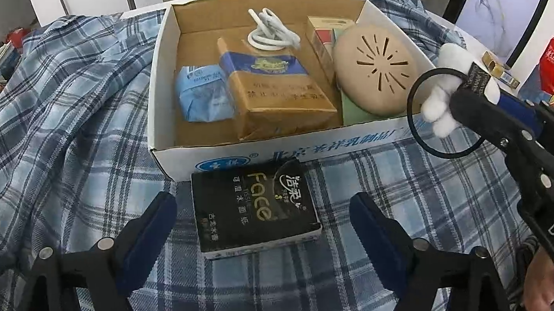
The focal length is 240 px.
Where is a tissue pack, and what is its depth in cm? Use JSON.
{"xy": [203, 93], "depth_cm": 16.3}
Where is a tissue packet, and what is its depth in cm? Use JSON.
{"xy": [256, 209], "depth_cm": 11.9}
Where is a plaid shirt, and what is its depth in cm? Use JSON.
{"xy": [68, 114], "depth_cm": 15.3}
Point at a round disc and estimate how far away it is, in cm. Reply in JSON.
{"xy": [378, 75], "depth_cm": 16.8}
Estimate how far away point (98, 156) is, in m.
0.154
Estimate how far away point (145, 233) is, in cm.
7.5
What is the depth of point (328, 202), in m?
0.148
